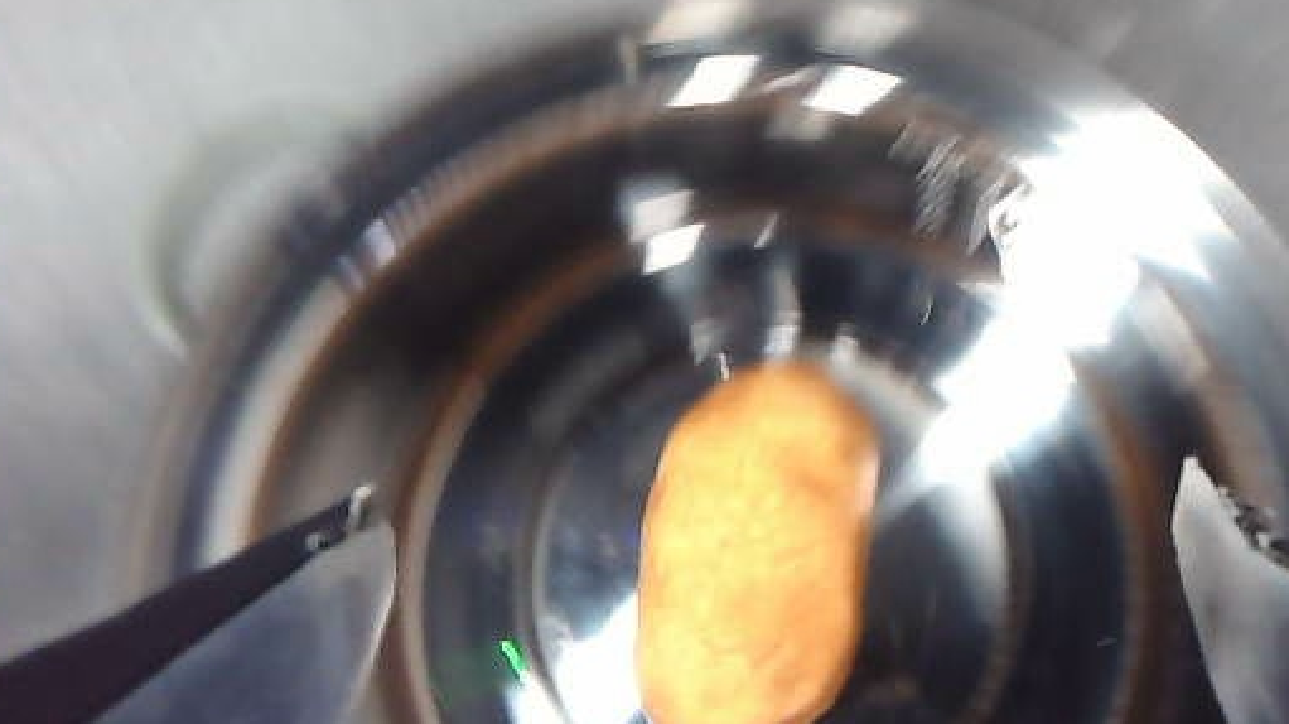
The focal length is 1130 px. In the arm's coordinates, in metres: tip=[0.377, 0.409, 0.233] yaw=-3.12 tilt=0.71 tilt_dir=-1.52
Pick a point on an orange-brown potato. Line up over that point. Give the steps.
Orange-brown potato: at (752, 558)
Where the gripper would land: (798, 601)
Offset right in the image ~ -0.010 m
Offset up in the image ~ 0.008 m
Image right, in the arm's axes = (cos(yaw), sin(yaw)) = (cos(-3.12), sin(-3.12)) = (-1.000, -0.022)
Image up, in the arm's axes = (-sin(yaw), cos(yaw)) = (0.022, -1.000)
Move = offset right * image right + offset up * image up = -0.010 * (-1.000, -0.022) + 0.008 * (0.022, -1.000) = (0.010, -0.008) m
New position = tip + move = (0.377, 0.409) + (0.010, -0.008) = (0.387, 0.401) m
Distance to move = sqrt(0.010**2 + (-0.008)**2) = 0.013 m
Lined up to begin with (within 0.02 m)? 0.013 < 0.02, so yes
